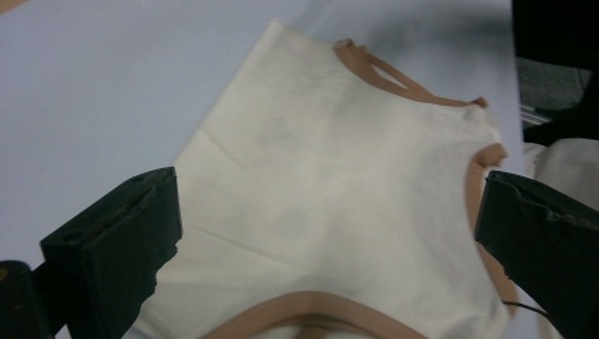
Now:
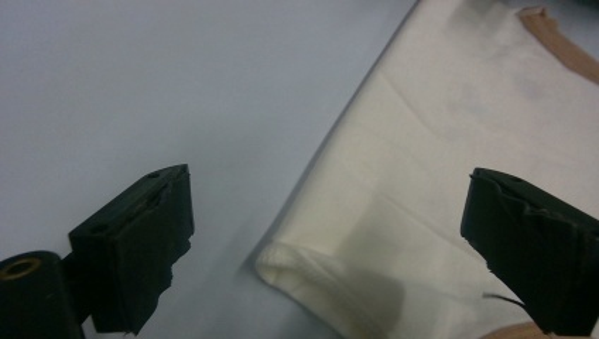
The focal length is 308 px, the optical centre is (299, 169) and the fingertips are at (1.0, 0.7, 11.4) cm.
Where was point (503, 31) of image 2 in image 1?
[319, 65]
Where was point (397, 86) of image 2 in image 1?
[212, 135]
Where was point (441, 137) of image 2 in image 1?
[247, 168]
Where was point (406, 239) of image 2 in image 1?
[205, 253]
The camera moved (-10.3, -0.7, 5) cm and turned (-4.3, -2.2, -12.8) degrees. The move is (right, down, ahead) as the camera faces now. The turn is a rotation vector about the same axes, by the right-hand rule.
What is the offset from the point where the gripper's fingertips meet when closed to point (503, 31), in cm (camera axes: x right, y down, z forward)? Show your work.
In image 1: (319, 65)
Lens distortion: small
Corrected for the turn = (319, 65) rotated by (4.3, 2.2, 12.8) degrees = (358, 47)
Disparity in x = 358 − 503 = -145 px
Pixels from centre = 358 − 299 = 59 px
Depth = (focal length × move right − pixels from centre × move ahead) ÷ disparity = (308 × (-10.3) − 59 × 5) ÷ (-145) = (-3172.4 − 295) ÷ (-145) = -3467.4 ÷ (-145) = 23.9 cm
Right of the camera ≈ 16.0 cm
Down from the camera ≈ -10.9 cm
Offset = (right, down, depth) − fingertips = (16.0, -10.9, 23.9) − (1.0, 0.7, 11.4) = (15.0, -11.6, 12.5) cm
Is that point where the fingertips would close? no
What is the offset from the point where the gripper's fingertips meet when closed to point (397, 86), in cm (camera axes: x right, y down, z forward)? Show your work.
In image 1: (212, 135)
Lens distortion: small
Corrected for the turn = (212, 135) rotated by (4.3, 2.2, 12.8) degrees = (236, 95)
Disparity in x = 236 − 397 = -161 px
Pixels from centre = 236 − 299 = -63 px
Depth = (focal length × move right − pixels from centre × move ahead) ÷ disparity = (308 × (-10.3) − (-63) × 5) ÷ (-161) = (-3172.4 − (-315)) ÷ (-161) = -2857.4 ÷ (-161) = 17.7 cm
Right of the camera = (x − centre x) × depth ÷ focal length = (397 − 299) × 17.7 ÷ 308 = 5.6 cm
Down from the camera = (y − centre y) × depth ÷ focal length = (86 − 169) × 17.7 ÷ 308 = -4.8 cm
Offset = (right, down, depth) − fingertips = (5.6, -4.8, 17.7) − (1.0, 0.7, 11.4) = (4.6, -5.5, 6.3) cm
Is that point where the fingertips would close? no
